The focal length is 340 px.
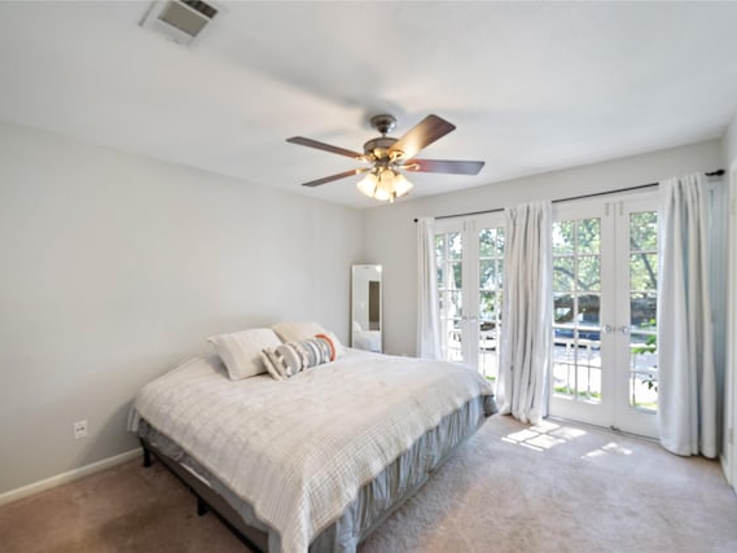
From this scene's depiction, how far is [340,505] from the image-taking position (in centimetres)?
146

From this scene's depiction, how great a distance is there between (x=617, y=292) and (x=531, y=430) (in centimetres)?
149

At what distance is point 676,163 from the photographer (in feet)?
8.68

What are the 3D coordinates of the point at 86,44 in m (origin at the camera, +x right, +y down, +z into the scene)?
(-1.26, -1.04, 1.60)

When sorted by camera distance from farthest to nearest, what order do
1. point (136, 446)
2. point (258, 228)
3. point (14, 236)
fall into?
1. point (258, 228)
2. point (136, 446)
3. point (14, 236)

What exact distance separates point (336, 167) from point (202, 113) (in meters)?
1.21

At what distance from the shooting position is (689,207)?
2509 mm

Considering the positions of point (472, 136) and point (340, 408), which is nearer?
point (340, 408)

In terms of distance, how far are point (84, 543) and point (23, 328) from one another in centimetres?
141

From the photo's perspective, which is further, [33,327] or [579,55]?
[33,327]

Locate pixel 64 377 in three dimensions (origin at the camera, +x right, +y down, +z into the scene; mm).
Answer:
(-2163, 722, 2551)

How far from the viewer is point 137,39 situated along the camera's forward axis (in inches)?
61.3

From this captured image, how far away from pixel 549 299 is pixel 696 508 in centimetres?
177

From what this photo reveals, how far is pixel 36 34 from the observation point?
1543mm

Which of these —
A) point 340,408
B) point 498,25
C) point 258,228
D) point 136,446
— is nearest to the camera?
point 498,25

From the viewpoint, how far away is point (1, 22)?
4.87 feet

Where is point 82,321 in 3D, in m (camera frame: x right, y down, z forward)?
(-2.09, 0.33, 2.62)

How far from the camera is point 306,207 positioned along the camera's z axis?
4.16m

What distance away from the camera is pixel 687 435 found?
251 cm

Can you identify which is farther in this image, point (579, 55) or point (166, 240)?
point (166, 240)

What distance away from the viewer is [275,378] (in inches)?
103

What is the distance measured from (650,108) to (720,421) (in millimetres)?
2377

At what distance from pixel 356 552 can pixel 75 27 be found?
274 centimetres
